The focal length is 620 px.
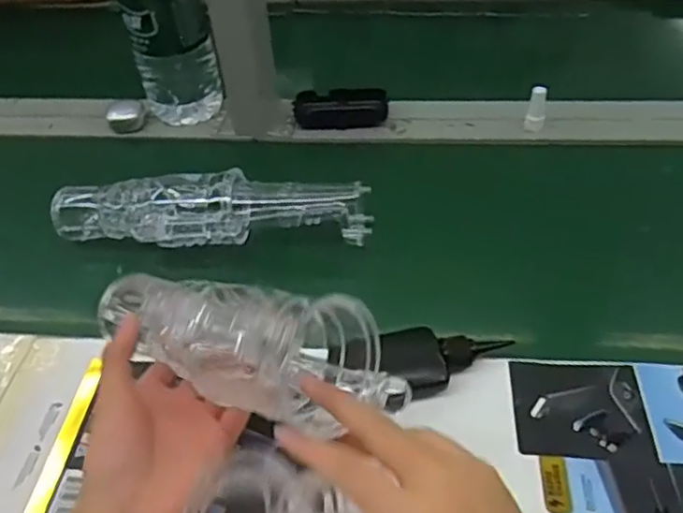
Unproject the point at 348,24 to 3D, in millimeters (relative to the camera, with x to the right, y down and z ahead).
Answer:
(11, -356, 957)

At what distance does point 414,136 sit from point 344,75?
0.325 meters

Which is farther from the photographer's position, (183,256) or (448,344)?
(183,256)

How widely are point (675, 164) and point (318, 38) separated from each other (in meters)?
0.549

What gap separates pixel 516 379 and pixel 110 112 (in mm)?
544

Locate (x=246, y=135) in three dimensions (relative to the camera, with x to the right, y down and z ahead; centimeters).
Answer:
(-11.1, -14.2, 72.9)

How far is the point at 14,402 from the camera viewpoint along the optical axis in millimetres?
480

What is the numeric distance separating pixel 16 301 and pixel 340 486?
1.035m

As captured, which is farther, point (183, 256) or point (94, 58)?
point (94, 58)

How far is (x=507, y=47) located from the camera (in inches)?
36.64

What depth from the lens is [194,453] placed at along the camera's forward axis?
36.8 cm

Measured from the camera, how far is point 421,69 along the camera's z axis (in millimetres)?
972

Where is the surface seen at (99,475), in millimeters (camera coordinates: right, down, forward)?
(-131, 118, 336)

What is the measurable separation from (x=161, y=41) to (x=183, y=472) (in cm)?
47.3

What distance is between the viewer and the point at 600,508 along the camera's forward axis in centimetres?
40.4

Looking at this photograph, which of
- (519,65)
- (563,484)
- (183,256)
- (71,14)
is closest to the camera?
(563,484)

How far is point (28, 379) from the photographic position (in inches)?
19.35

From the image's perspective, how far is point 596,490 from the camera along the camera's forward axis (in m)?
0.413

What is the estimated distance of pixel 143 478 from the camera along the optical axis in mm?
343

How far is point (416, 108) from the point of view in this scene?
721 mm

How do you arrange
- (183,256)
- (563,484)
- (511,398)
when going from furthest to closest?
(183,256), (511,398), (563,484)

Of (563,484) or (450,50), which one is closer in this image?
(563,484)

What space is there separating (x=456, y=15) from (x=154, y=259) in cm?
58.1
